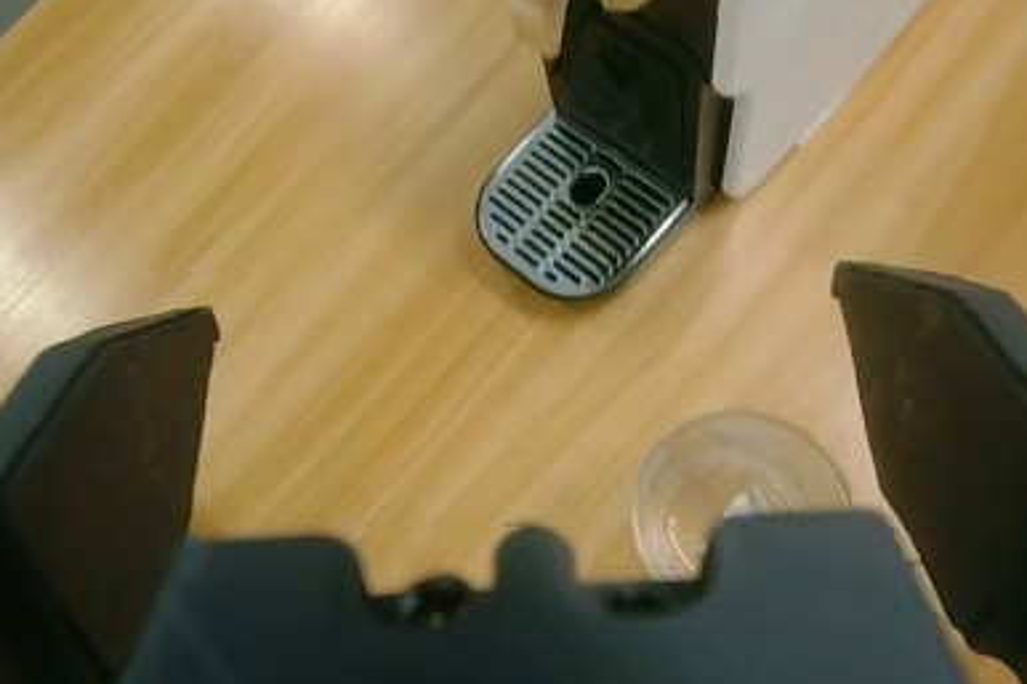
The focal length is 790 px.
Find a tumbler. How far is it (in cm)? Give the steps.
Location: (738, 477)
Endpoints: (632, 523), (818, 443)
Size in pixels = √((818 − 632)² + (523 − 443)²) = 202 px
Real size ≈ 8.7 cm
Depth = focal length × real size / size in pixels = 790 × 8.7 / 202 = 34.0 cm
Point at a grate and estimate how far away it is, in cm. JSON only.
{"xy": [584, 203], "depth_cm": 36.2}
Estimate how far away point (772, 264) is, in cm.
36.7
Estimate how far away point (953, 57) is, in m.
0.379
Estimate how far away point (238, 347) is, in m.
0.401
